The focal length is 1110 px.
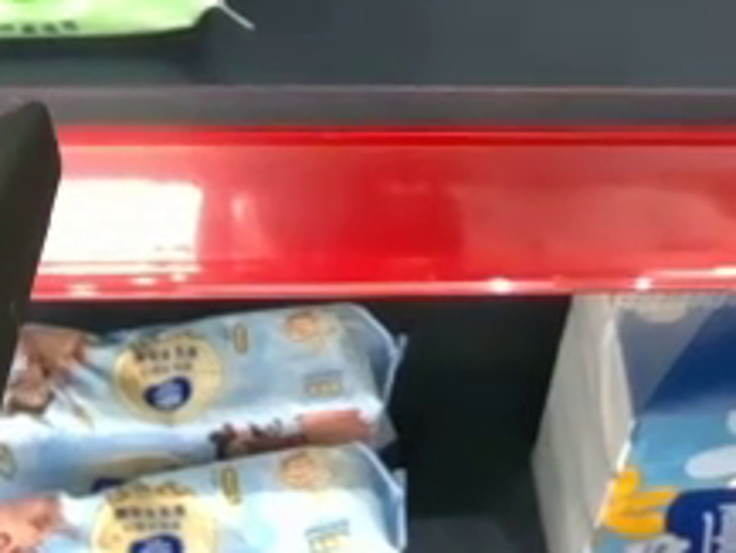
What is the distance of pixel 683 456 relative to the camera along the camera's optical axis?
48.9 cm

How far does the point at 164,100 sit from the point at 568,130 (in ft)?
0.30

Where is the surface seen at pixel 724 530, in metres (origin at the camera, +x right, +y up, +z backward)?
(0.175, -0.124, -0.550)

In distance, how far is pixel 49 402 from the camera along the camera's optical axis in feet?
1.89

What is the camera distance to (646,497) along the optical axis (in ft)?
1.69

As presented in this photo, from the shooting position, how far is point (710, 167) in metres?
0.26

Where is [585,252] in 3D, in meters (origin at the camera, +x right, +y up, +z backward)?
(0.052, 0.006, -0.264)

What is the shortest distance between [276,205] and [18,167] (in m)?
0.14

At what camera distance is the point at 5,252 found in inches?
4.28

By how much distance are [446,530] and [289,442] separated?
122mm

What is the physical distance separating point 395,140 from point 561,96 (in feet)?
0.13

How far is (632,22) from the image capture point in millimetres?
272

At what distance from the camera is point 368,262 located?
263 millimetres

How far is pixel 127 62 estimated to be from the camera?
0.25 m

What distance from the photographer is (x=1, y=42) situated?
0.25 m

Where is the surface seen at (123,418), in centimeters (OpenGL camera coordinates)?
(-12.3, -7.1, -57.4)

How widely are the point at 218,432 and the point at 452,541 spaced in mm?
158
